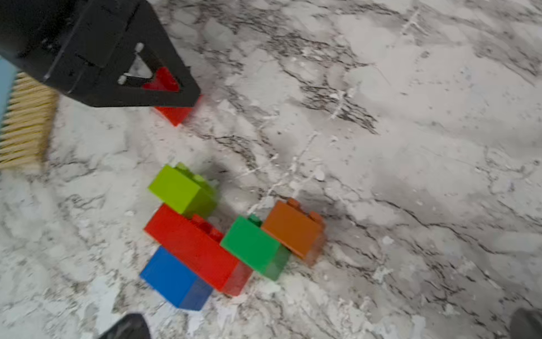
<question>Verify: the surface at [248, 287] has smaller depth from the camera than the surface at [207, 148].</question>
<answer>Yes.</answer>
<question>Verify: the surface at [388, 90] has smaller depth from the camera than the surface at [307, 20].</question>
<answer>Yes.</answer>
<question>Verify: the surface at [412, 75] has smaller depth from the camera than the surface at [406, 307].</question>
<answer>No.</answer>
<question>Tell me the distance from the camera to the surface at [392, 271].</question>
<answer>Roughly 23.2 cm.</answer>
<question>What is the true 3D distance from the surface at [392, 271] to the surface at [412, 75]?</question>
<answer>Roughly 13.6 cm.</answer>
